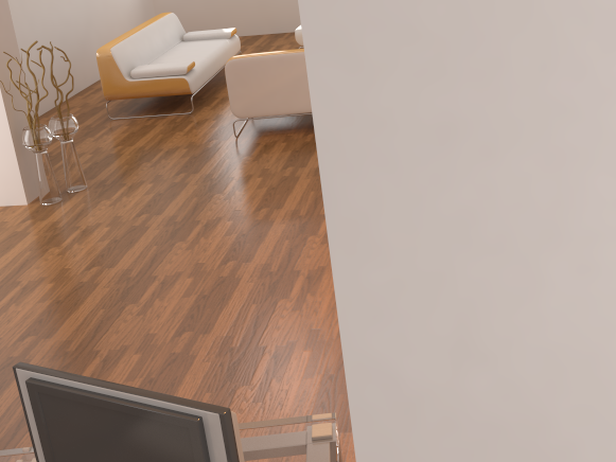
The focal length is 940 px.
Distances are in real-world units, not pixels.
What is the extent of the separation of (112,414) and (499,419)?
979 mm

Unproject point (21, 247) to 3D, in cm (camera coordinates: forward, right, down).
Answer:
(589, -175, 10)

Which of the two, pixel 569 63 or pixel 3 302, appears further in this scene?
pixel 3 302

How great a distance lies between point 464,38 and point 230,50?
9.13 meters

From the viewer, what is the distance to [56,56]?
9501mm

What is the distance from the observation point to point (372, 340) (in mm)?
1011

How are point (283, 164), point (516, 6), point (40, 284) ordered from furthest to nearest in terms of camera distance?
1. point (283, 164)
2. point (40, 284)
3. point (516, 6)

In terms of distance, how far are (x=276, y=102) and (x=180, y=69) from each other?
1.41 meters

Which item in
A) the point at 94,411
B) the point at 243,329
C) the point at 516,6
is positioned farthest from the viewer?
the point at 243,329

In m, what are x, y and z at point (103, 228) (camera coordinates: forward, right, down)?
(6.02, -1.29, -0.02)

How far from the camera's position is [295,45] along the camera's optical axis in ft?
36.2

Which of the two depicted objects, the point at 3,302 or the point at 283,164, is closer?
the point at 3,302

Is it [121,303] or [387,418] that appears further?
[121,303]

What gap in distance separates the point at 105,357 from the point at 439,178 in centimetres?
370

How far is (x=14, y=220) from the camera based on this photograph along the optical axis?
20.9 ft

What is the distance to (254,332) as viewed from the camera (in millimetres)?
4456

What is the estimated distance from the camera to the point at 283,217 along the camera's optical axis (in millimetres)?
5795

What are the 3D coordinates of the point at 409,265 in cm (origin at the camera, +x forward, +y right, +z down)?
(97, 11, 4)

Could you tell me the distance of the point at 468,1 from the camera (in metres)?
0.85

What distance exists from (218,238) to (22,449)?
323cm

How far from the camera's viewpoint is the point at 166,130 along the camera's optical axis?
806 centimetres

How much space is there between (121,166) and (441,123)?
257 inches

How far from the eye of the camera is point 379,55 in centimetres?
89
